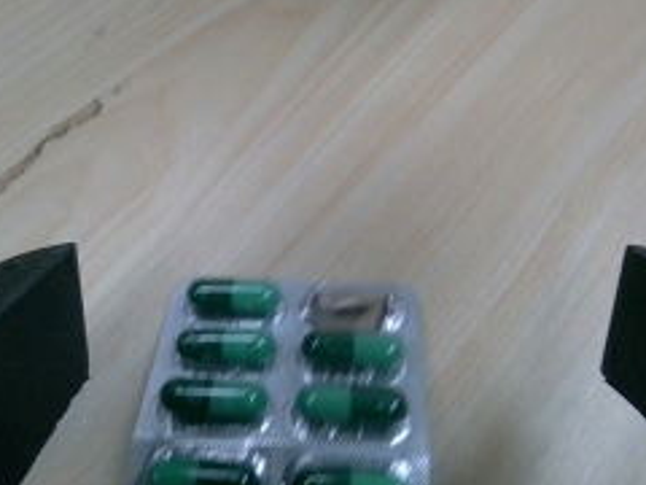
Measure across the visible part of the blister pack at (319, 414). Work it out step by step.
True size: about 5.7 cm
Endpoints: (138, 414), (426, 414)
Size in the image = 426 - 138 = 288 px
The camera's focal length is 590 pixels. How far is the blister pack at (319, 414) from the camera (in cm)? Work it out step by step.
Distance = focal length * true size / size in the image = 590 * 5.7 / 288 = 11.7 cm
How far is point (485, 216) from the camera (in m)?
0.145
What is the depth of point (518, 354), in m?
0.129
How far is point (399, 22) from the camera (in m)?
0.176
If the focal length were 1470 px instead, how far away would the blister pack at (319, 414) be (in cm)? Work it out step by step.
Distance = focal length * true size / size in the image = 1470 * 5.7 / 288 = 29.1 cm
